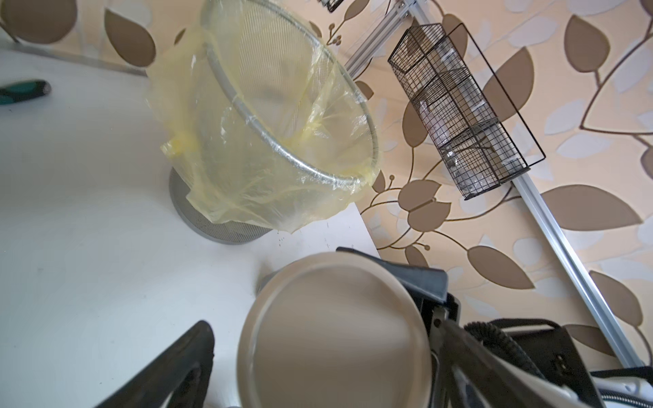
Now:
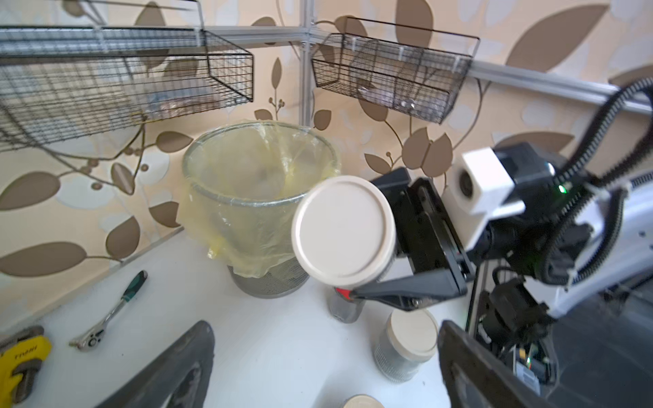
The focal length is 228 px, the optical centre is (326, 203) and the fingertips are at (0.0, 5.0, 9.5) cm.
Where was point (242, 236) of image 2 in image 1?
[229, 167]
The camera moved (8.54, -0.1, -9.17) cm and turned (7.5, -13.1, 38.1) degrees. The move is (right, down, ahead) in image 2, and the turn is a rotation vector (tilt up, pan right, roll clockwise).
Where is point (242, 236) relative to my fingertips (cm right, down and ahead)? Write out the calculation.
Same point in image 1: (229, 167)
Lens distortion: small
Corrected for the turn = (229, 167) rotated by (-7.5, 13.1, -38.1) degrees = (290, 243)
Shift in x = 290 - 242 = 48 px
Pixels from centre = 290 - 326 = -36 px
Depth = (focal length * move right - pixels from centre * move ahead) / shift = (228 * 8.54 - (-36) * (-9.17)) / 48 = (1947.12 - 330.12) / 48 = 1617 / 48 = 33.7 cm
Right of the camera: about -12.4 cm
Down from the camera: about 4.6 cm
From the fingertips = (right, down, depth) - fingertips = (-12.4, 4.6, 33.7) - (0.0, 5.0, 9.5) = (-12.4, -0.4, 24.2) cm
Between the fingers? no
